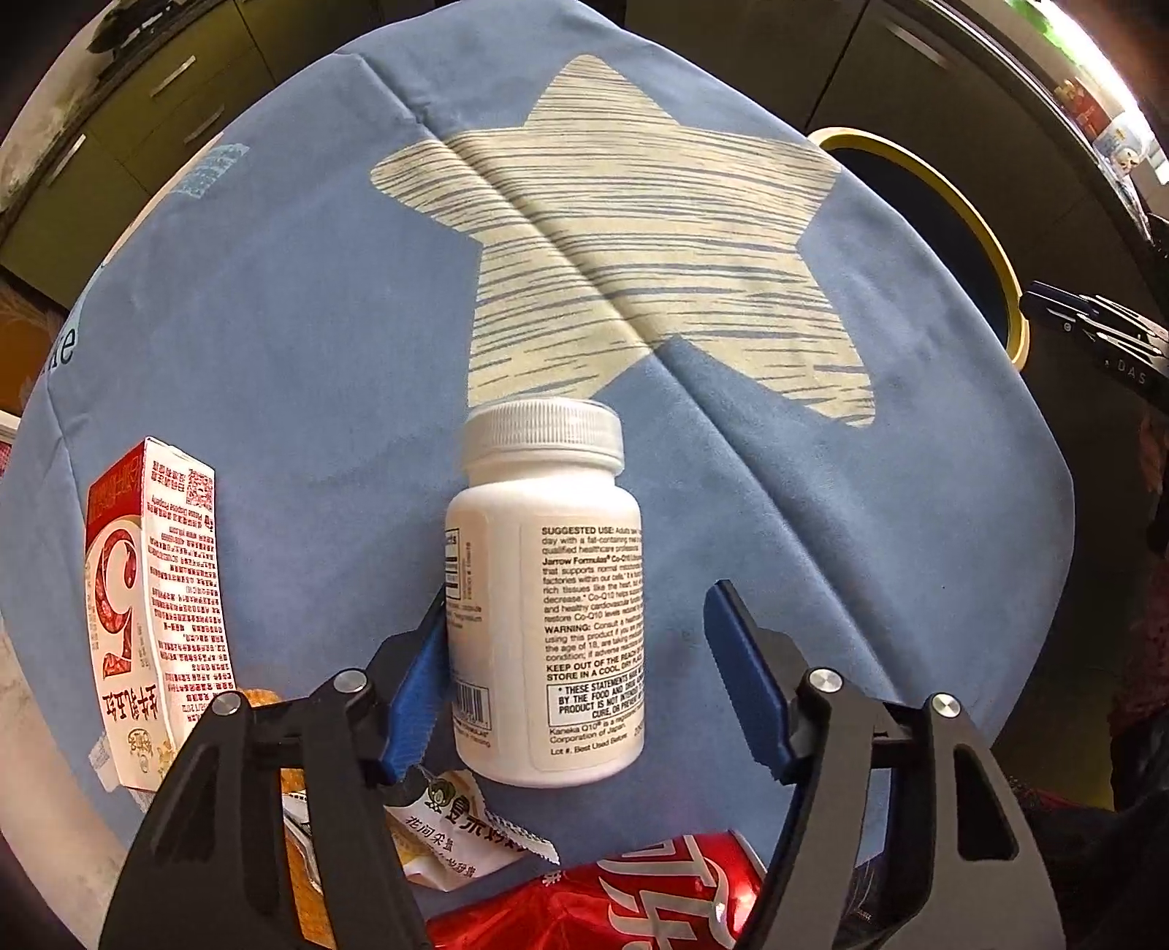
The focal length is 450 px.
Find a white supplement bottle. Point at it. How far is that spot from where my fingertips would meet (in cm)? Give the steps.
Where the fingertips would meet: at (580, 600), depth ≈ 13.1 cm
White supplement bottle: at (549, 614), depth ≈ 8.6 cm
Ahead = object depth - fingertip depth = 8.6 - 13.1 = -4.5 cm
Right of the fingertips ≈ -0.6 cm
Down from the fingertips ≈ -0.9 cm
Distance = sqrt(ahead^2 + right^2 + down^2) = sqrt((-4.5)^2 + (-0.6)^2 + (-0.9)^2) = 4.6 cm
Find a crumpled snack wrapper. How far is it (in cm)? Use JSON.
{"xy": [468, 841], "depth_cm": 9.5}
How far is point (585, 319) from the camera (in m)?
0.14
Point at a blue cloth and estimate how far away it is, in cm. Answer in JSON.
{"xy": [307, 307], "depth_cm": 13.7}
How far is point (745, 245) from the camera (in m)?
0.15
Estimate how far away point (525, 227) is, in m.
0.14
